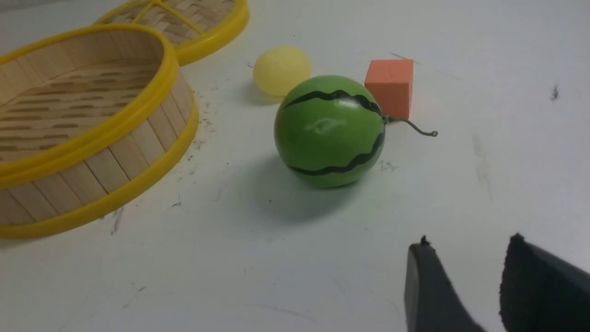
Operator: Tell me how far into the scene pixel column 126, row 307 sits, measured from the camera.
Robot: 0.26m or so.
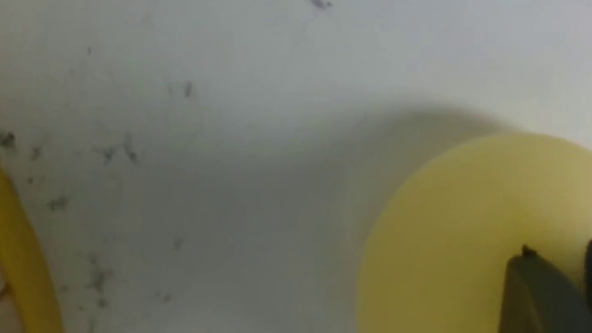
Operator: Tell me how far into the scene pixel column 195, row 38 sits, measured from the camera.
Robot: 0.15m or so.
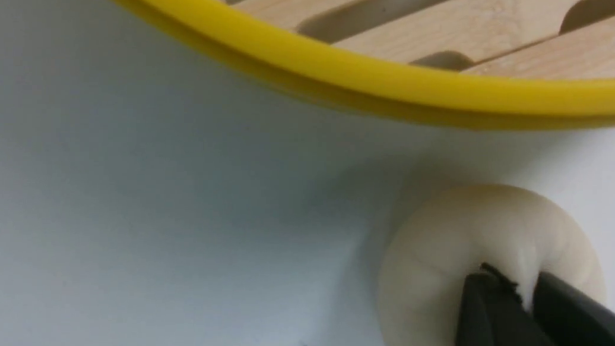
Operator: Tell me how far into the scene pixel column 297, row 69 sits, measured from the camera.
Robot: 0.08m or so.
